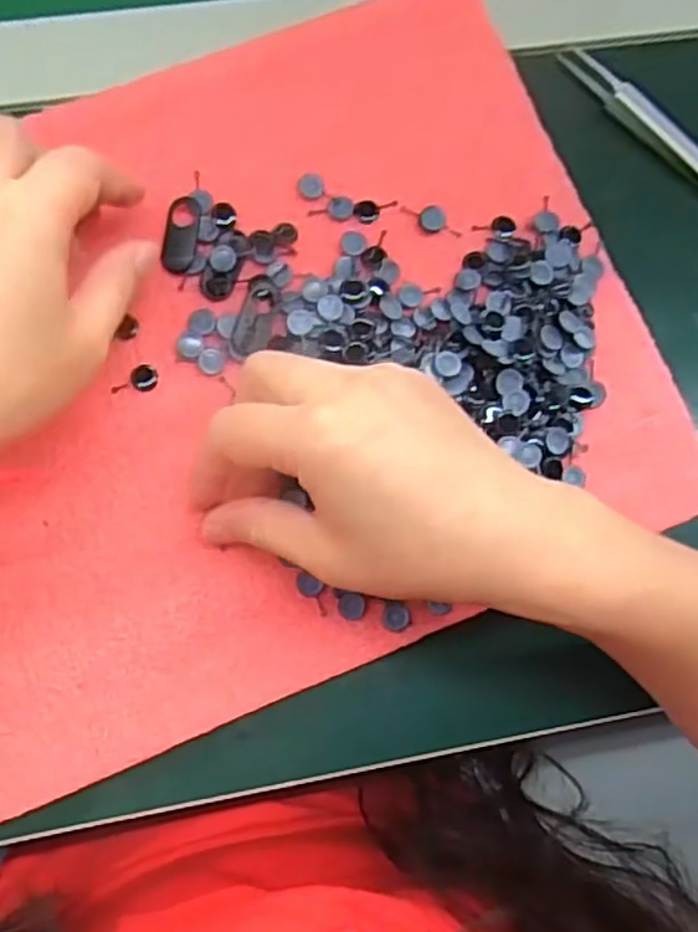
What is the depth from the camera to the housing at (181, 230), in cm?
30.5
